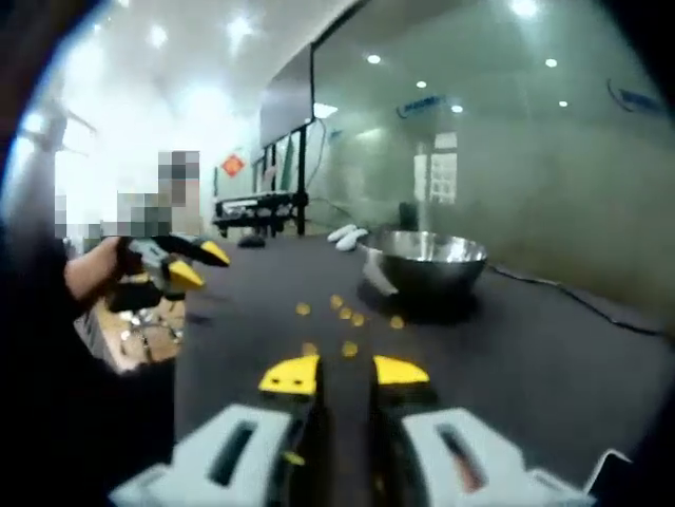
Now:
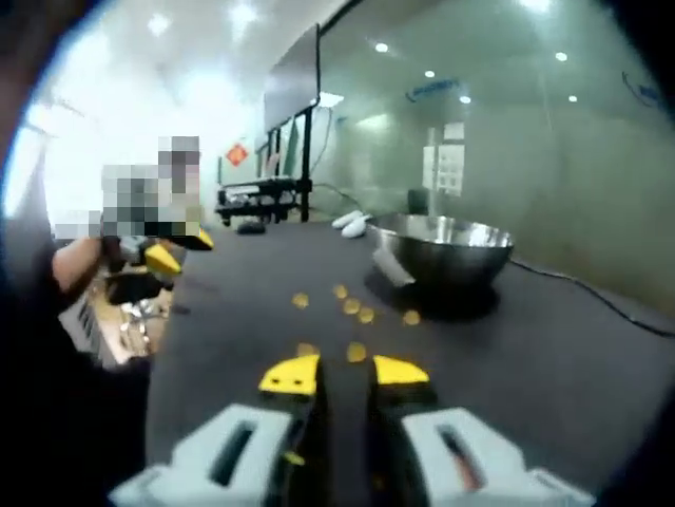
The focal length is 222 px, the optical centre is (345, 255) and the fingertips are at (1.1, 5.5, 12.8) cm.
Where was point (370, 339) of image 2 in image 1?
[361, 341]
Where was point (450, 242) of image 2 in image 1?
[431, 257]
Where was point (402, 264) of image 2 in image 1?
[387, 277]
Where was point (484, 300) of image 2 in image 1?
[466, 306]
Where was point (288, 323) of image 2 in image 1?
[293, 329]
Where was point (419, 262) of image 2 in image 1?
[402, 275]
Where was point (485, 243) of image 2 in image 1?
[462, 257]
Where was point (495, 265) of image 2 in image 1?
[470, 276]
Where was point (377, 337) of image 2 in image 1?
[368, 340]
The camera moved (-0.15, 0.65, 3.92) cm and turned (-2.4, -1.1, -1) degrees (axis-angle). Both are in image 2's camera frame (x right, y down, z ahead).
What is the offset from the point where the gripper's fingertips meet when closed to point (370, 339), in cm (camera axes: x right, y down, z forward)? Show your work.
In image 1: (361, 341)
Lens distortion: small
Corrected for the turn = (361, 341) rotated by (2.4, 1.1, 1) degrees = (364, 331)
Disparity in y = 331 - 339 = -8 px, too small to triangulate
Depth ≈ 19.4 cm
Right of the camera ≈ 2.2 cm
Down from the camera ≈ 7.7 cm
Offset = (right, down, depth) - fingertips = (2.2, 7.7, 19.4) - (1.1, 5.5, 12.8) = (1.1, 2.2, 6.6) cm
Between the fingers? no
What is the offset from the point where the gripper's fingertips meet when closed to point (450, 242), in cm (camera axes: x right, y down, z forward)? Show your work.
In image 1: (431, 257)
Lens distortion: too large to triangulate
Depth ≈ 32.4 cm
Right of the camera ≈ 16.6 cm
Down from the camera ≈ -2.1 cm
Offset = (right, down, depth) - fingertips = (16.6, -2.1, 32.4) - (1.1, 5.5, 12.8) = (15.5, -7.6, 19.6) cm
Between the fingers? no
